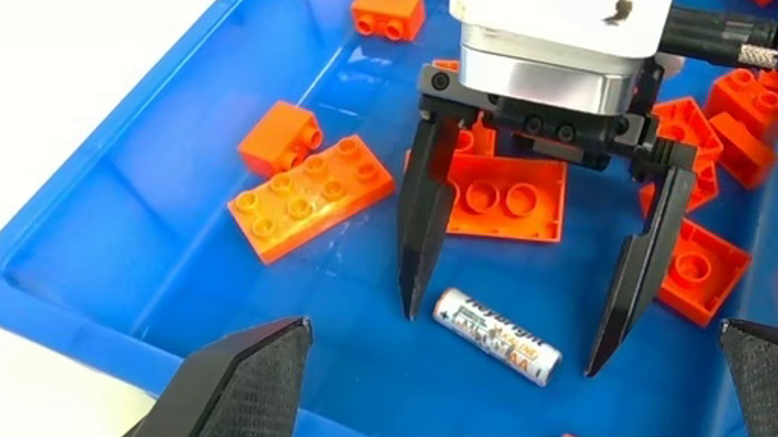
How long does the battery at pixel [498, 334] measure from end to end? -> 4.6cm
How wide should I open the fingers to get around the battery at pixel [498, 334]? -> 1.3cm
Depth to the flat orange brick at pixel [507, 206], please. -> 22.2cm
